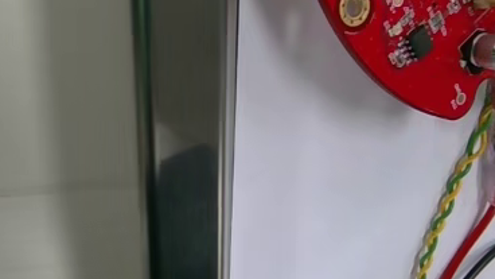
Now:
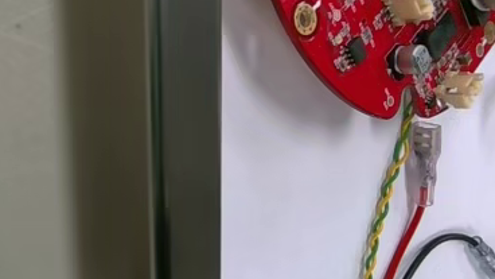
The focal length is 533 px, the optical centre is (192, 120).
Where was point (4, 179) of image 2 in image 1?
out of view
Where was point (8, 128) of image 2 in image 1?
out of view
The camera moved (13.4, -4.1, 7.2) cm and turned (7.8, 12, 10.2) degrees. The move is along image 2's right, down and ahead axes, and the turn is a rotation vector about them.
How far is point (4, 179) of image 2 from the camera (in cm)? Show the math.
In image 1: out of view, so can't triangulate
Depth by eye: about 9.8 cm
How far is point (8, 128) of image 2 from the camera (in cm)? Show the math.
In image 1: out of view, so can't triangulate
Depth by eye: about 9.7 cm
